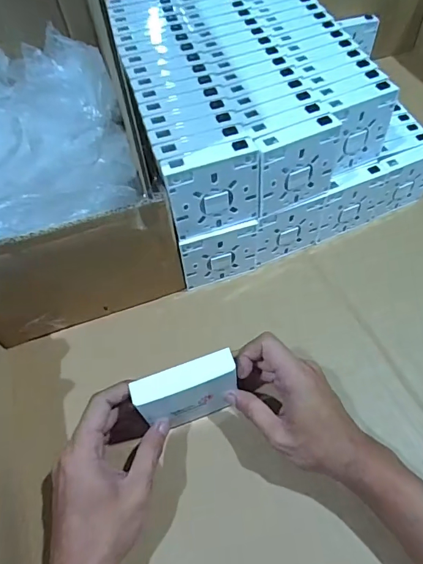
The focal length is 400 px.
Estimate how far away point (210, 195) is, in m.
0.37
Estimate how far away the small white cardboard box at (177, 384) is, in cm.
34.9
